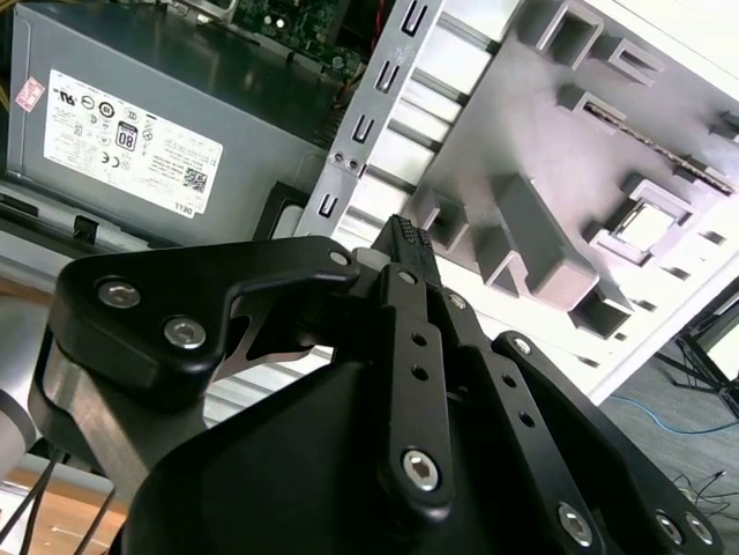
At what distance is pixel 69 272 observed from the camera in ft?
0.244

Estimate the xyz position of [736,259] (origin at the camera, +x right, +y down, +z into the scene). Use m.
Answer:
(0.324, -0.013, 0.398)

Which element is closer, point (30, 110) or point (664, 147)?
point (30, 110)

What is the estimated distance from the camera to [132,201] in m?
0.224

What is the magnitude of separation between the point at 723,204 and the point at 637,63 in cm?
15.8

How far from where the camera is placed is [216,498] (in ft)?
0.181

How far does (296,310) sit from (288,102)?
165 mm

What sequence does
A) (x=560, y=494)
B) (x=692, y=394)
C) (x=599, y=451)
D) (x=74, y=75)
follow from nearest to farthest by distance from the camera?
1. (x=560, y=494)
2. (x=599, y=451)
3. (x=74, y=75)
4. (x=692, y=394)

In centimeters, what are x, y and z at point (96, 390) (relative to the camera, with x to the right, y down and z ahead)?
(-4.3, 1.8, 7.1)

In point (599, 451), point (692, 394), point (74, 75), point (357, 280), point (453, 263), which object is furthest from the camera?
point (692, 394)

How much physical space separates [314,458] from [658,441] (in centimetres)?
212.9

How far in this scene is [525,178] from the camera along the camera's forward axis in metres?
0.362

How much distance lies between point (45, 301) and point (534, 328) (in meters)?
0.494

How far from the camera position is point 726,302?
1.107 m

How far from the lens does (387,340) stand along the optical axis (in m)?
0.089

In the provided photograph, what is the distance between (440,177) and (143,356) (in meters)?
0.327

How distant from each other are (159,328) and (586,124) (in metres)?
0.353

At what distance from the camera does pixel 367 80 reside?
0.578ft

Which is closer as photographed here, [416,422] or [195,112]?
[416,422]

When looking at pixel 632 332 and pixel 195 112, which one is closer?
pixel 195 112

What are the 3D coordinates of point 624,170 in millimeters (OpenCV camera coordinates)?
(200, -82, 355)

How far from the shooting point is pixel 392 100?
0.179 metres

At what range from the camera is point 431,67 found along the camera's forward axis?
33.1cm
